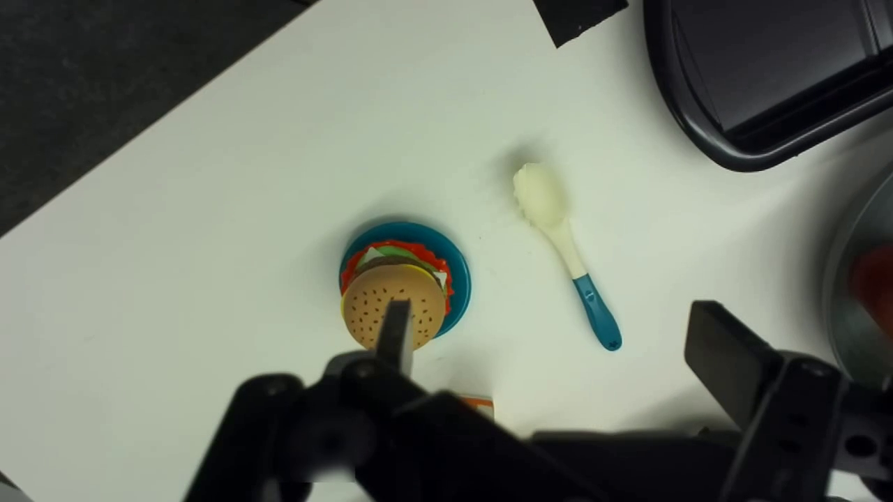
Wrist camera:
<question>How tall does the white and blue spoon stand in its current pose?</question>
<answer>~2cm.</answer>
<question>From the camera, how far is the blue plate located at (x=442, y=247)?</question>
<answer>~37cm.</answer>
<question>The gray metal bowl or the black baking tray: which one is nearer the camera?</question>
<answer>The black baking tray.</answer>
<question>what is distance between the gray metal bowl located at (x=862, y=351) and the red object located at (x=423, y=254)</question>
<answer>~33cm.</answer>
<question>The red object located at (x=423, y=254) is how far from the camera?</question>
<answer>~36cm.</answer>
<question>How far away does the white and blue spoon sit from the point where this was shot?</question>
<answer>~35cm.</answer>
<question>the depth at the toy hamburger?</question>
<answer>~33cm.</answer>
